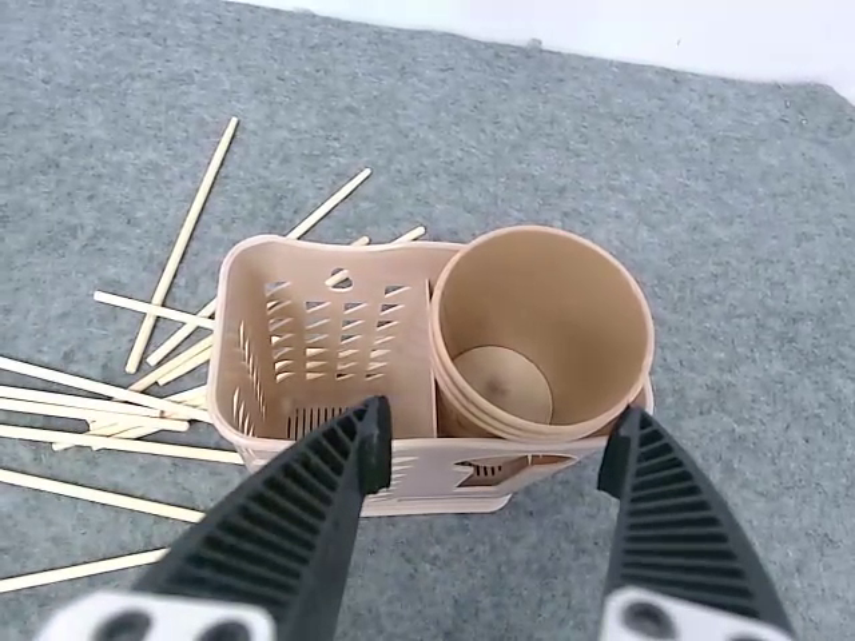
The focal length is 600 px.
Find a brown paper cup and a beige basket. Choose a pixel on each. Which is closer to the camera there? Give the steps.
Brown paper cup: at (541, 323), depth ≈ 24.8 cm
Beige basket: at (303, 347), depth ≈ 28.3 cm
Comparison: 24.8 < 28.3
Answer: brown paper cup
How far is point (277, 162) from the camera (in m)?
0.41
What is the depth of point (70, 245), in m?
0.35
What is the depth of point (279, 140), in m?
0.42
